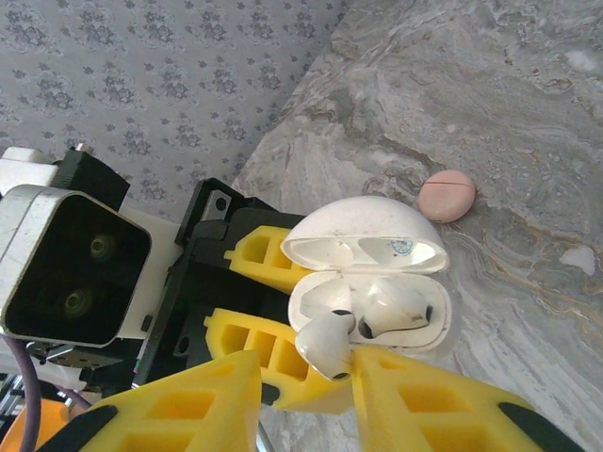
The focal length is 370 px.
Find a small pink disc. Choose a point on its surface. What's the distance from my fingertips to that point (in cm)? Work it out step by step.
Where the fingertips would meet: pixel (306, 365), depth ≈ 9.3 cm
Small pink disc: pixel (448, 195), depth ≈ 32.1 cm
Forward = object depth - fingertip depth = 32.1 - 9.3 = 22.8 cm
Right of the fingertips ≈ 12.6 cm
Down from the fingertips ≈ -6.3 cm
Total distance = √(forward² + right² + down²) = √(22.8² + 12.6² + (-6.3)²) = 26.8 cm
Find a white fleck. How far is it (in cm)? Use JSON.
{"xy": [577, 259], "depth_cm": 25.0}
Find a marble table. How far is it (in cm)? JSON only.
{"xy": [528, 113], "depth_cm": 32.2}
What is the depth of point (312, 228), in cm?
10.4
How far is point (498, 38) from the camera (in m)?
0.382
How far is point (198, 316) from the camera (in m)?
0.138
